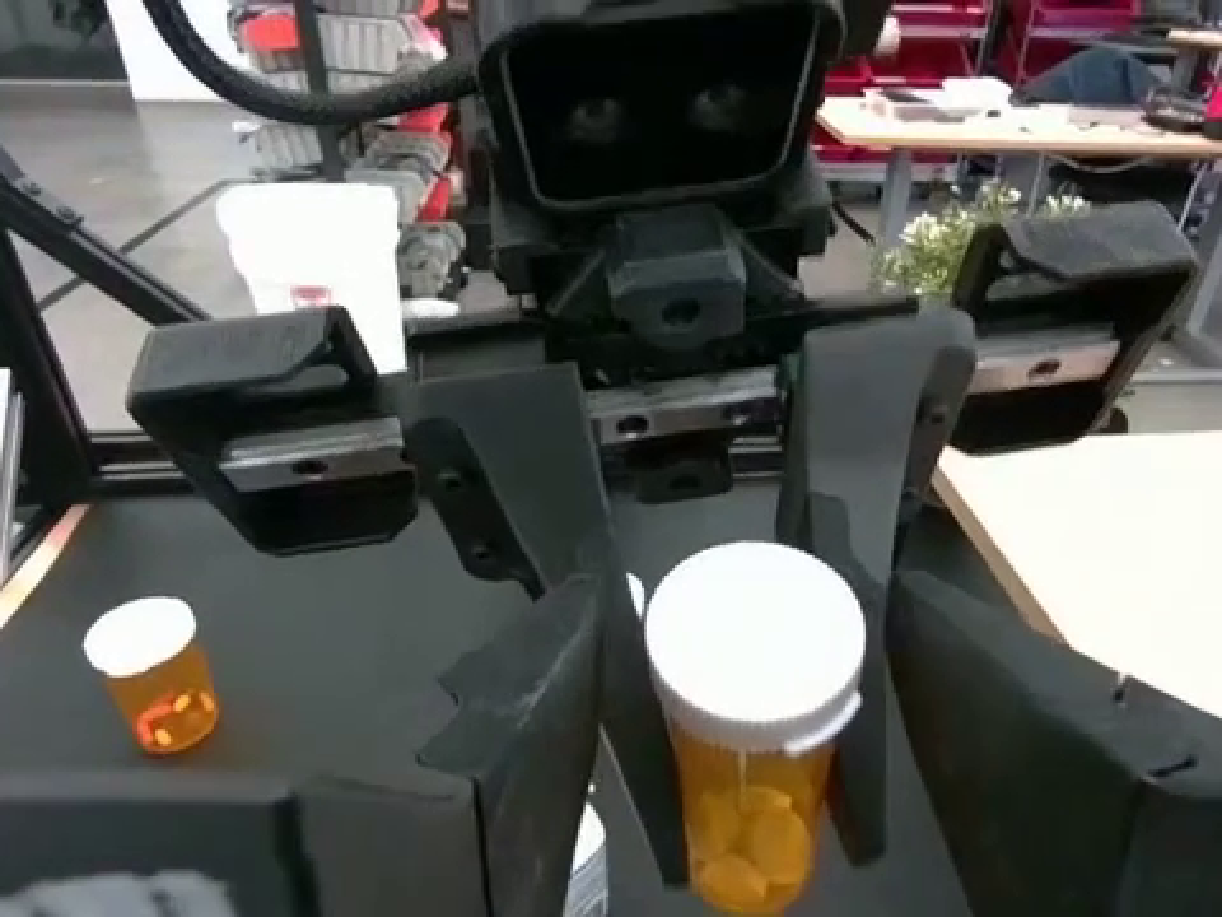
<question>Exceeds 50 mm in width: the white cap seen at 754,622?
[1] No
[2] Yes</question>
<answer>[1] No</answer>
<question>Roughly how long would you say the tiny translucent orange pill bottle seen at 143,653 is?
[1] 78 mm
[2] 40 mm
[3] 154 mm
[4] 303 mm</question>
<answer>[1] 78 mm</answer>
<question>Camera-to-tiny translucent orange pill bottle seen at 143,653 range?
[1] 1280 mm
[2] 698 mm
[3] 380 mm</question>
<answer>[3] 380 mm</answer>
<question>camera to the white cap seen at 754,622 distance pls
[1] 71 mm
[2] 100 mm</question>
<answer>[2] 100 mm</answer>
